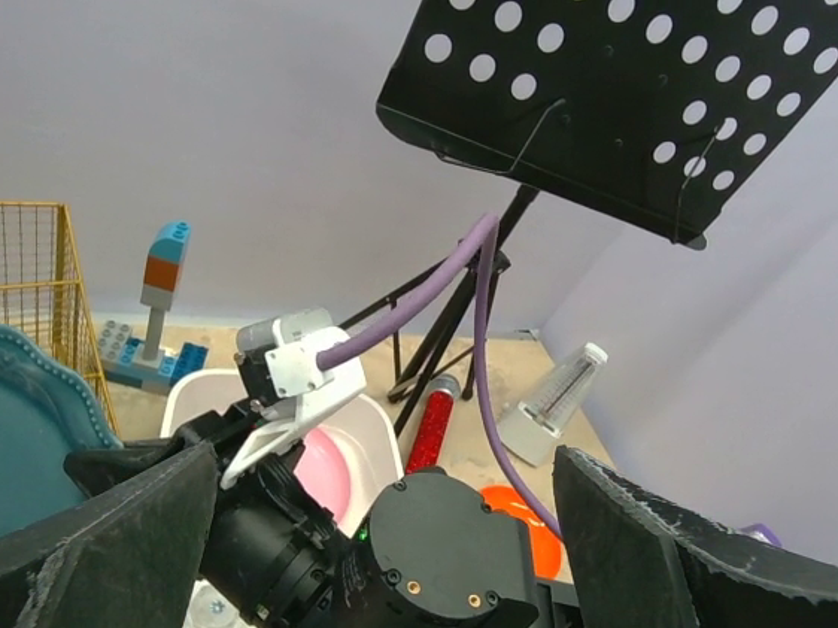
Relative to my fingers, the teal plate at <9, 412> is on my left.
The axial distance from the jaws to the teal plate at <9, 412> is 11.1 centimetres.
